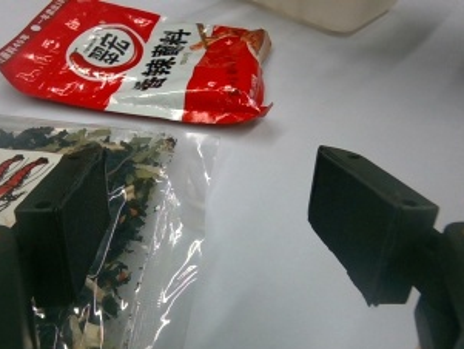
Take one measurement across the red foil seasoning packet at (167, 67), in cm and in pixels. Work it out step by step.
Actual size ≈ 21.0 cm
Edges: (12, 40), (263, 84)
Size in the image = sqrt((263 - 12)^2 + (84 - 40)^2) = 255 px
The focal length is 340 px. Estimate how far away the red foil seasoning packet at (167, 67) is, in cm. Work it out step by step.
Depth = focal length * actual size / size in the image = 340 * 21.0 / 255 = 28.0 cm
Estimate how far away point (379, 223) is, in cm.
7.9
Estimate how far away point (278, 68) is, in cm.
30.4
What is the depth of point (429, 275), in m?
0.071
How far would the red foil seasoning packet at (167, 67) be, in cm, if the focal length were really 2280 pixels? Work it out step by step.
Depth = focal length * actual size / size in the image = 2280 * 21.0 / 255 = 187.8 cm
